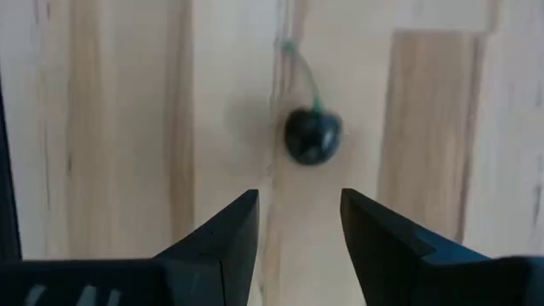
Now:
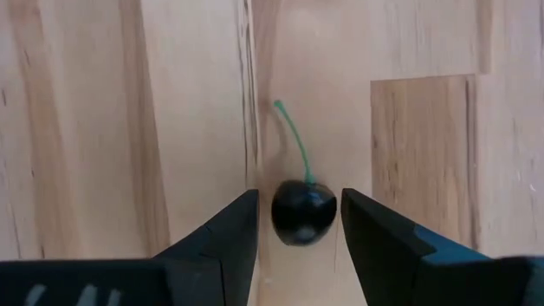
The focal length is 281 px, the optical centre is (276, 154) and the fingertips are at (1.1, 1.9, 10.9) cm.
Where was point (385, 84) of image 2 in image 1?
[406, 34]
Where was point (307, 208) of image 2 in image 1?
[317, 133]
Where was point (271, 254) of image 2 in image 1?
[283, 173]
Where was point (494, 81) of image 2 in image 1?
[499, 40]
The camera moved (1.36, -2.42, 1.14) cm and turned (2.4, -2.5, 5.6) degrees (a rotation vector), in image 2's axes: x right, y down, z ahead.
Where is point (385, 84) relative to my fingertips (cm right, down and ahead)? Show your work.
Match in image 1: (406, 34)
Lens distortion: small
Corrected for the turn = (406, 34) rotated by (-2.4, 2.5, -5.6) degrees = (407, 33)
Shift in y = 33 - 84 = -51 px
Pixels from centre = 33 - 154 = -121 px
Depth = (focal length * move down - pixels from centre * move ahead) / shift = (281 * (-2.42) - (-121) * 1.14) / (-51) = (-680.02 - (-137.94)) / (-51) = -542.08 / (-51) = 10.6 cm
Right of the camera = (x - centre x) * depth / focal length = (385 - 276) * 10.6 / 281 = 4.1 cm
Down from the camera = (y - centre y) * depth / focal length = (84 - 154) * 10.6 / 281 = -2.6 cm
From the fingertips = (right, down, depth) - fingertips = (4.1, -2.6, 10.6) - (1.1, 1.9, 10.9) = (3.0, -4.5, -0.3) cm
If I closed now, would that point be between the fingertips? no
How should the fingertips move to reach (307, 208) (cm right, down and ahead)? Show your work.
Match in image 1: (317, 133)
Lens distortion: small
Corrected for the turn = (317, 133) rotated by (-2.4, 2.5, -5.6) degrees = (328, 140)
Shift in y = 140 - 208 = -68 px
Pixels from centre = 140 - 154 = -14 px
Depth = (focal length * move down - pixels from centre * move ahead) / shift = (281 * (-2.42) - (-14) * 1.14) / (-68) = (-680.02 - (-15.96)) / (-68) = -664.06 / (-68) = 9.8 cm
Right of the camera = (x - centre x) * depth / focal length = (307 - 276) * 9.8 / 281 = 1.1 cm
Down from the camera = (y - centre y) * depth / focal length = (208 - 154) * 9.8 / 281 = 1.9 cm
From the fingertips = (right, down, depth) - fingertips = (1.1, 1.9, 9.8) - (1.1, 1.9, 10.9) = (0.0, 0.0, -1.1) cm
If I closed now, would that point be between the fingertips? yes
